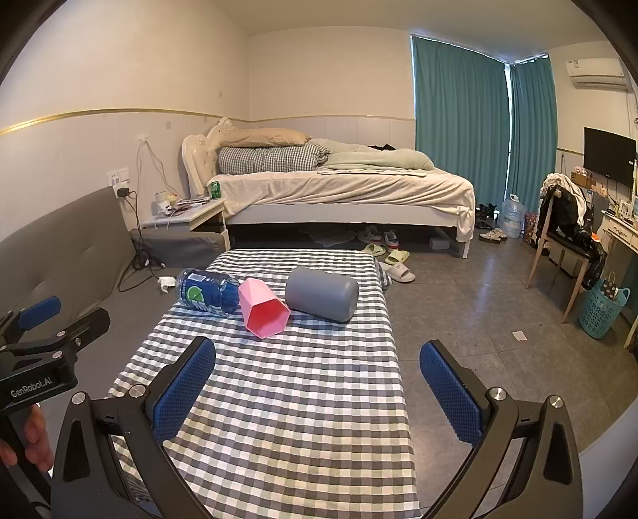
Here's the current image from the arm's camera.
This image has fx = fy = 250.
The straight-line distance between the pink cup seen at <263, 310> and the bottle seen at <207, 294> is 0.110 m.
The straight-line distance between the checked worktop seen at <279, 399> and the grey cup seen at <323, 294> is 0.165 m.
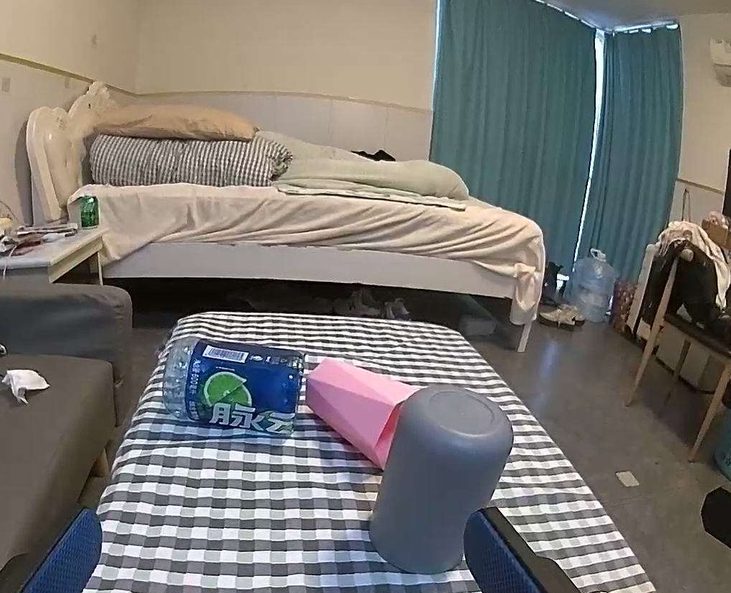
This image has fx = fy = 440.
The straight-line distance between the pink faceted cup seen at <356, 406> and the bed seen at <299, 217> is 1.385 m.
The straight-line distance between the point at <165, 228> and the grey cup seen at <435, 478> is 1.571 m.
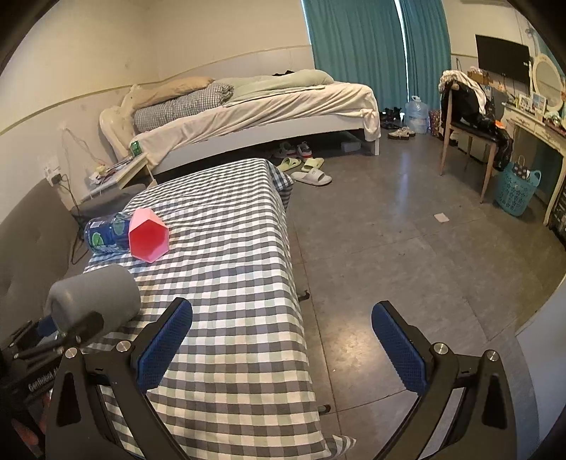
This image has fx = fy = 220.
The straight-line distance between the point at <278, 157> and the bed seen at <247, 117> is 0.499 m.
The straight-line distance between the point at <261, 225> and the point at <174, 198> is 0.250 m.
